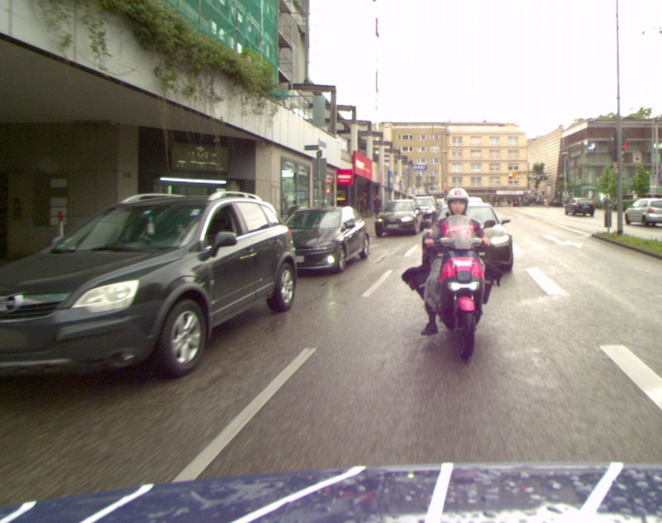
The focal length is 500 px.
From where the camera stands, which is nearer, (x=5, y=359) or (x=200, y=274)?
(x=5, y=359)

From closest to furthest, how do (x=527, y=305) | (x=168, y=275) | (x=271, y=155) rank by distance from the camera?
(x=168, y=275)
(x=527, y=305)
(x=271, y=155)

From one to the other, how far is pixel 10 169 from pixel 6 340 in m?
16.3

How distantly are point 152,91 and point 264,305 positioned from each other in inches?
334

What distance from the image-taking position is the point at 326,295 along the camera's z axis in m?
9.50

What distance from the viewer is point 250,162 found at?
19948 millimetres

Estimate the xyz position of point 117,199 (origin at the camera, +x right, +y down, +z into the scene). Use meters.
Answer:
(-6.44, -2.07, 17.81)

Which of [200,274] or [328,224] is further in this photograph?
[328,224]

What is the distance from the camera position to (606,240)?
14.8 meters

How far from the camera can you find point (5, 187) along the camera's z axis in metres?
18.6

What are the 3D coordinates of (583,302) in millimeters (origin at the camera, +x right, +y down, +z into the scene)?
(3942, 663, 7235)

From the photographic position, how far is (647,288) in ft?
25.5

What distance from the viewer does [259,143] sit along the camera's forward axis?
20.1 meters

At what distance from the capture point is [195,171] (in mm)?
18901

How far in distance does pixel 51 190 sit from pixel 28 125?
2.17 meters

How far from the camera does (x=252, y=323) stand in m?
7.67

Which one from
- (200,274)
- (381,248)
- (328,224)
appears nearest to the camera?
(200,274)

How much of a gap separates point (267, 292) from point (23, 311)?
3.03 meters

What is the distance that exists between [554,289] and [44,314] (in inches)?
284

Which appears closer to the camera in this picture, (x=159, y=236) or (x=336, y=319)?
(x=159, y=236)

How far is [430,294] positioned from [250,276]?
2.33 metres

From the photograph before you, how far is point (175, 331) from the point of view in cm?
502

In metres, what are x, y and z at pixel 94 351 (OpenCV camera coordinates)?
(-1.70, 0.65, 4.42)
